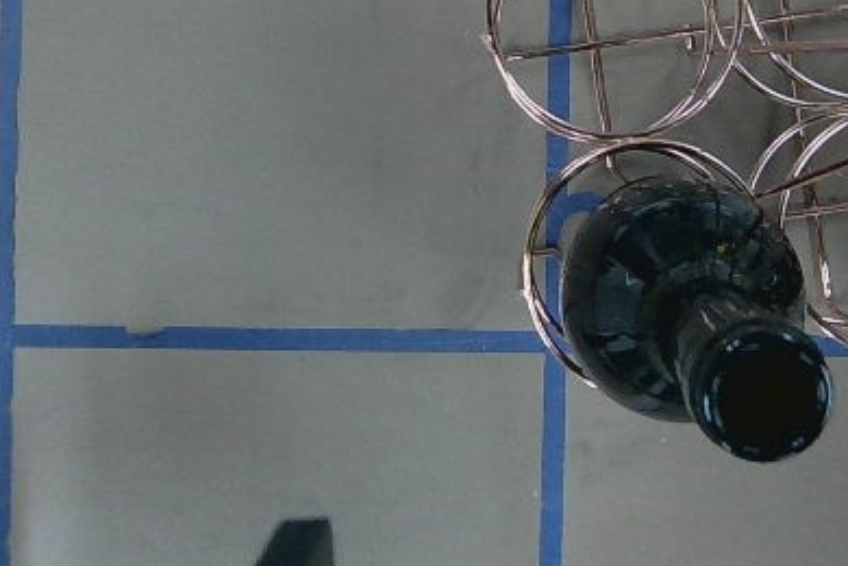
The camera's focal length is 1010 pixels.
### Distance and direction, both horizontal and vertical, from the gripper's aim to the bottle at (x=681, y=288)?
right 0.019 metres, up 0.019 metres

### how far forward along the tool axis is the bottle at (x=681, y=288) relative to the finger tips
0.096 metres

